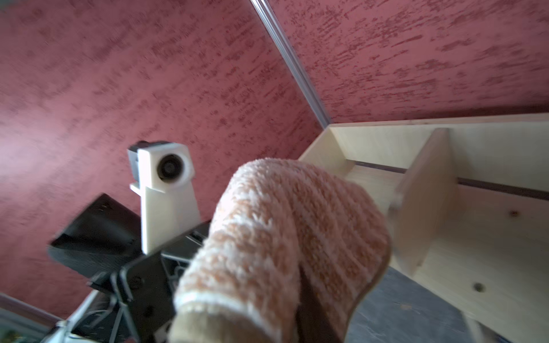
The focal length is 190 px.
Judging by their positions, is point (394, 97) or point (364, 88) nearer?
point (394, 97)

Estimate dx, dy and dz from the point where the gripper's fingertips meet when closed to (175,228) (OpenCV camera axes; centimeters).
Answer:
(-8.3, -0.2, 7.1)

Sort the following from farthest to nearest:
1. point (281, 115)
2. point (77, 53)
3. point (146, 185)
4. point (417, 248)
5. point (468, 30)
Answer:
point (281, 115)
point (77, 53)
point (468, 30)
point (417, 248)
point (146, 185)

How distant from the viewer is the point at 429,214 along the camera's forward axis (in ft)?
0.778

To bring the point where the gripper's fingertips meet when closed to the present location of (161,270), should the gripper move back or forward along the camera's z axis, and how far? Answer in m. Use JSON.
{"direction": "forward", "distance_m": 0.048}

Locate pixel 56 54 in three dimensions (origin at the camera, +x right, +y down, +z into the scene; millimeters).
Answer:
(-505, -250, 450)

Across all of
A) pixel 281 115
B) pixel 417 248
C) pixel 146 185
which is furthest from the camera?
pixel 281 115

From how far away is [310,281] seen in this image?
0.240 ft

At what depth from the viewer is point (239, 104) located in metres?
0.651

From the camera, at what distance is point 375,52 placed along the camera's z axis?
0.479 meters

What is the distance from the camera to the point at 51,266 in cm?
50.4

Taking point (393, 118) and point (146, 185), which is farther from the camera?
point (393, 118)

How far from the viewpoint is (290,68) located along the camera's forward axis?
2.316 feet

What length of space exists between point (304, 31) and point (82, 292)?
0.961m

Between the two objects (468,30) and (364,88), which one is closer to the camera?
(468,30)

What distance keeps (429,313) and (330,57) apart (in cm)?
63.9

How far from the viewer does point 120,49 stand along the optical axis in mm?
497

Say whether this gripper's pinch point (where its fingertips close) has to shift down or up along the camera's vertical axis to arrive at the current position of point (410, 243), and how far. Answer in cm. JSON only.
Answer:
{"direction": "down", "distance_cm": 3.1}

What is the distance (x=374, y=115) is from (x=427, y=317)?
50.2 cm

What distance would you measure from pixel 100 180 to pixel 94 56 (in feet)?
0.972

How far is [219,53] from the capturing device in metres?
0.602

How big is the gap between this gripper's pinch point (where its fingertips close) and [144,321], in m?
0.113

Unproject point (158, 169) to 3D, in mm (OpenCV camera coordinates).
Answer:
(-87, 0, 147)

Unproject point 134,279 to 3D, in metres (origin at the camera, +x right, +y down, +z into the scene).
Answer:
(-0.095, 0.072, 0.134)

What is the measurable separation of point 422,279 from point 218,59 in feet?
2.213

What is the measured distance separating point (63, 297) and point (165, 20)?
0.763 meters

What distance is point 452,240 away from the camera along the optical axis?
0.241 m
